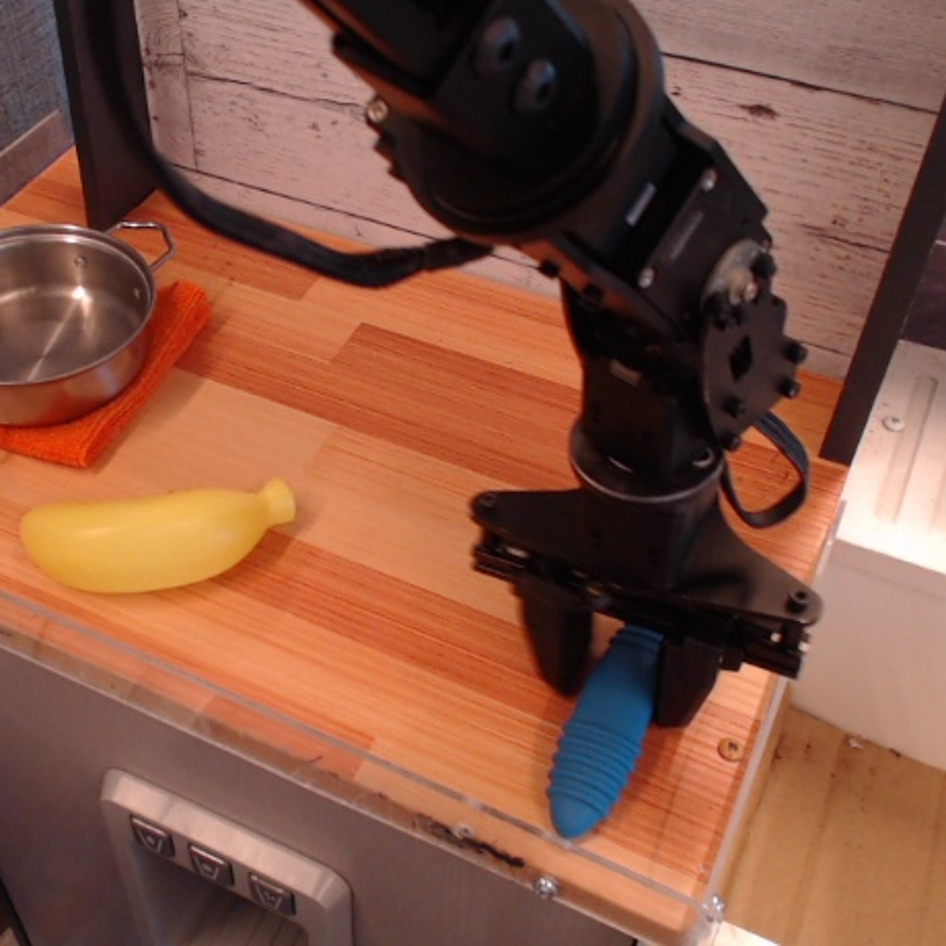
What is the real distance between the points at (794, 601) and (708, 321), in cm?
11.0
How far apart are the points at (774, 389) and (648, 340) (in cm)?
3.5
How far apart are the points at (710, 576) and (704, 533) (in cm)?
1.6
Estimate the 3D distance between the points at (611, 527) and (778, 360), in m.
0.066
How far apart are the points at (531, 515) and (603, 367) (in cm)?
7.9
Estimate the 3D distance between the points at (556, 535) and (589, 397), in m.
0.062
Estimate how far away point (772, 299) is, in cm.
28.5
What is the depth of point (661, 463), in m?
0.314
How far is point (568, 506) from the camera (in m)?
0.377
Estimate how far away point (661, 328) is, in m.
0.311
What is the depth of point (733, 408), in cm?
30.1
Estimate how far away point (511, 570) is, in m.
0.394
